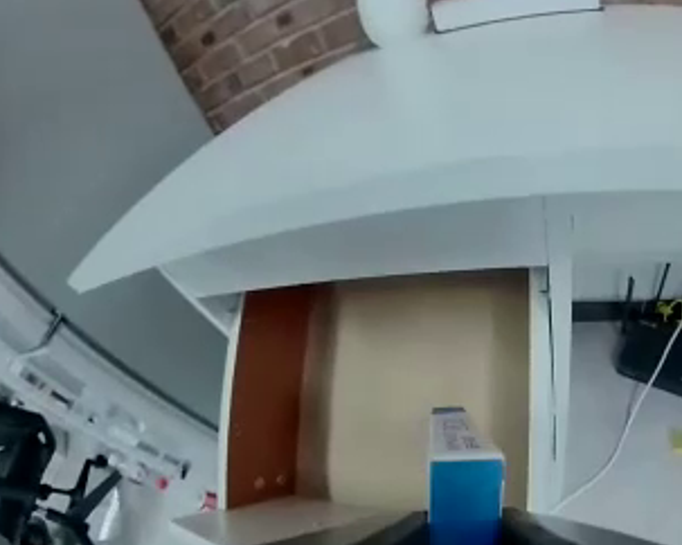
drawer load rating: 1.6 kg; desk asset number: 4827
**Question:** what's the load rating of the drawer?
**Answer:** 1.6 kg

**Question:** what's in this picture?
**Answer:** a wrist camera view of a blue and white box held over an open drawer in a white desk.

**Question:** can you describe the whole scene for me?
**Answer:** a gripper at the bottom edge holds a blue and white box over an open, otherwise empty-looking drawer under a white desk. there's a patch of brick-patterned surface at the top and a grey area on the left. a black device with antennas and a white cable are on the right, with some dark equipment at the lower left.

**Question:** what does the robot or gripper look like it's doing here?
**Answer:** it seems to be putting a small box into an open drawer or taking it out.

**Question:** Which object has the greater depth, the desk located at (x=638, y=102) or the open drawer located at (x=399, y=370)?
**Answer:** the open drawer

